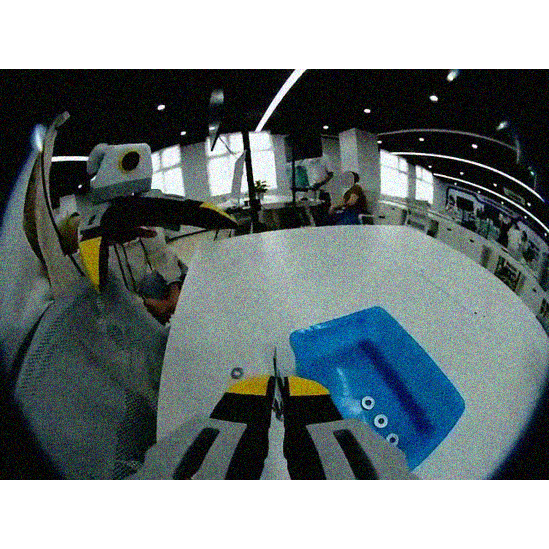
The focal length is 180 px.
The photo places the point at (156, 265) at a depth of 75 cm.
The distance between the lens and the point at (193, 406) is 15 cm.
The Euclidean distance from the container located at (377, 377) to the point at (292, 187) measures 186 cm.
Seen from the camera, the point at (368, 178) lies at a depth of 298 cm.
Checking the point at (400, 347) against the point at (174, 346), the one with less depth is the point at (400, 347).
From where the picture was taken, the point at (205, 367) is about 20 cm away.
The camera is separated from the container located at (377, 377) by 16 cm.
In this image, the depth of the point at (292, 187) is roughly 164 cm.
